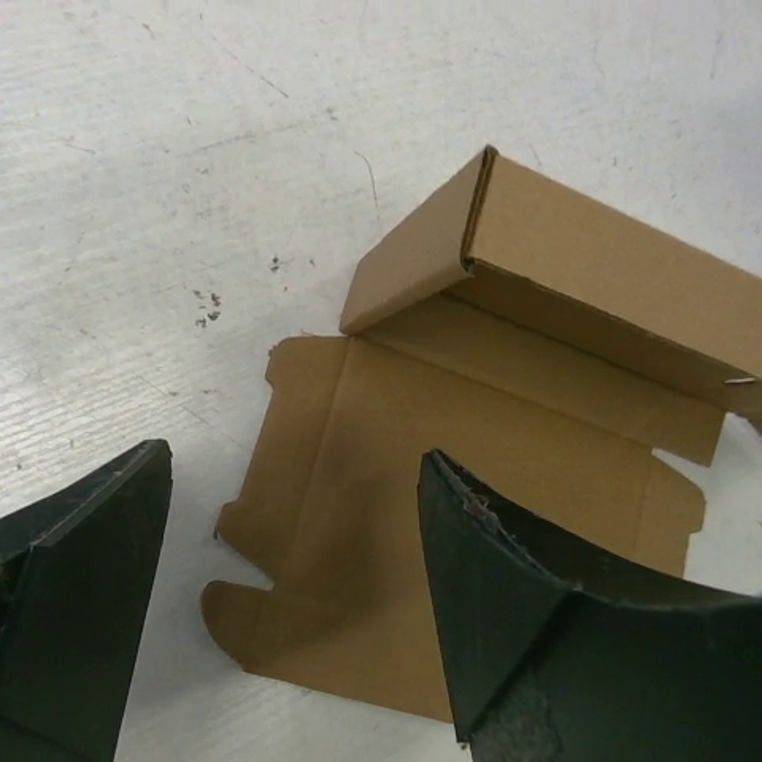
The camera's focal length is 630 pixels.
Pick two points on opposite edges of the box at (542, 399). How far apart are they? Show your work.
Real size ≈ 16.1 cm
Endpoints: (239, 663), (709, 255)
Size in pixels = √((709 - 239)² + (663 - 255)²) = 622 px
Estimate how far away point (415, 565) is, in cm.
19.5
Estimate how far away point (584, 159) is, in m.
0.236
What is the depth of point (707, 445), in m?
0.226
